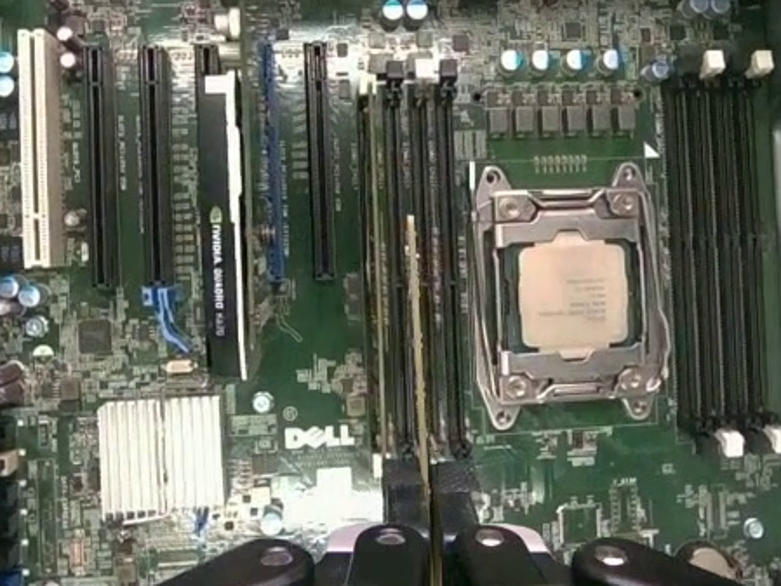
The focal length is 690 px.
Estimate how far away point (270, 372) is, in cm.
26.4
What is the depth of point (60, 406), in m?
0.255
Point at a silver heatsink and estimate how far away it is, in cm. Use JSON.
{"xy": [162, 458], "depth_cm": 25.1}
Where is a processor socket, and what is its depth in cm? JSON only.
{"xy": [569, 296], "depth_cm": 26.7}
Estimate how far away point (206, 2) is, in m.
0.264
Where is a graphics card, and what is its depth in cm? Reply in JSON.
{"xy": [221, 219], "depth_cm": 19.5}
